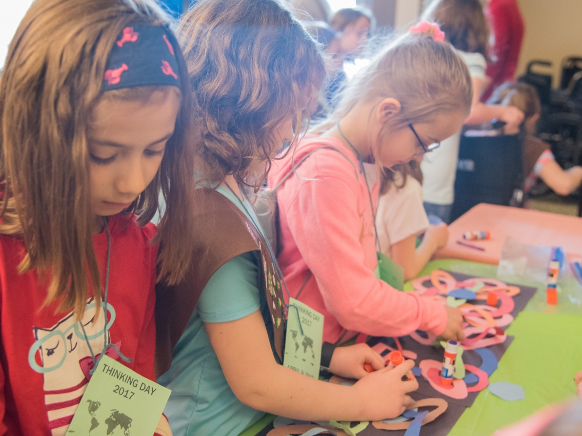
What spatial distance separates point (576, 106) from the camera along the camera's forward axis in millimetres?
5317

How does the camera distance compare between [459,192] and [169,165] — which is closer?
[169,165]

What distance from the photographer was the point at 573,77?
645cm

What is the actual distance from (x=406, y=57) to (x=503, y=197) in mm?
1820

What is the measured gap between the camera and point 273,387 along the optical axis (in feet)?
2.63

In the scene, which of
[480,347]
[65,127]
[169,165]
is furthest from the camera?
[480,347]

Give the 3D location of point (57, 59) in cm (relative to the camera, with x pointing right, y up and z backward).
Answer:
(-25, 17, -55)

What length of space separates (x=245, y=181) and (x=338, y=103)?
487 millimetres

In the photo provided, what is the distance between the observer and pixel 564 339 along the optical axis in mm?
1163

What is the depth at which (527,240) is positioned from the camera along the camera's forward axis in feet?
6.01

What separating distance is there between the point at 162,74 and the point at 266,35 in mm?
273

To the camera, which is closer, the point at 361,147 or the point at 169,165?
the point at 169,165

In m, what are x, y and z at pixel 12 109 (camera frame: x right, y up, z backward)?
(-0.30, 0.12, -0.56)

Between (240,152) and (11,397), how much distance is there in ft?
1.52

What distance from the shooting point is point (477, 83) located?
2.39 meters

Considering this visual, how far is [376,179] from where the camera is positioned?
1.26m

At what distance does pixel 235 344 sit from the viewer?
78cm

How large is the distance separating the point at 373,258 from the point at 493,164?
5.84ft

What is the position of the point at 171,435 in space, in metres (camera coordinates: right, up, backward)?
(-0.18, -0.33, -0.79)

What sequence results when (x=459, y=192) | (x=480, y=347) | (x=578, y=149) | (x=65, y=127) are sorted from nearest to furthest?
1. (x=65, y=127)
2. (x=480, y=347)
3. (x=459, y=192)
4. (x=578, y=149)

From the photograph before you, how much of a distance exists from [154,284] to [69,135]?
319 mm

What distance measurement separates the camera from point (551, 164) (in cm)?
278

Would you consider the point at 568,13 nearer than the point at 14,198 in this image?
No
